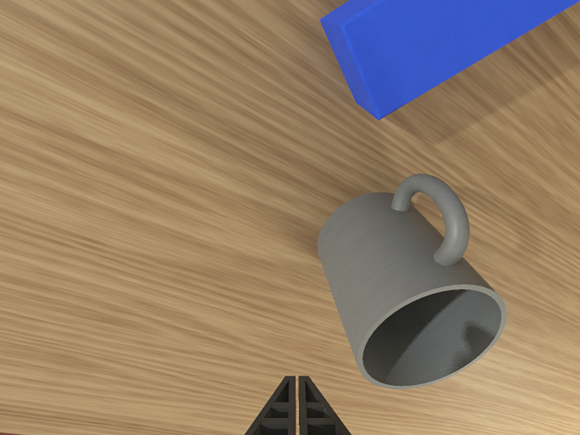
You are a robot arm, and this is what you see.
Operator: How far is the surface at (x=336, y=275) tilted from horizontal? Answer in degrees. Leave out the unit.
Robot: 89
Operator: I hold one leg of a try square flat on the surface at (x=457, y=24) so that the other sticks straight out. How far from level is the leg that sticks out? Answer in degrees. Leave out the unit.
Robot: 90
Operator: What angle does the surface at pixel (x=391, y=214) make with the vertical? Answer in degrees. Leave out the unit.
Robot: 1
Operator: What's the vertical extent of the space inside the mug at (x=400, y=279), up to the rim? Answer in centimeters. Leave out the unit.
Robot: 8.3
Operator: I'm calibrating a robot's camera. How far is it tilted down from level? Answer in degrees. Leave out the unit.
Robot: 56
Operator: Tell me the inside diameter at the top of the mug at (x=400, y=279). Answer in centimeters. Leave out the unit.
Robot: 7.0
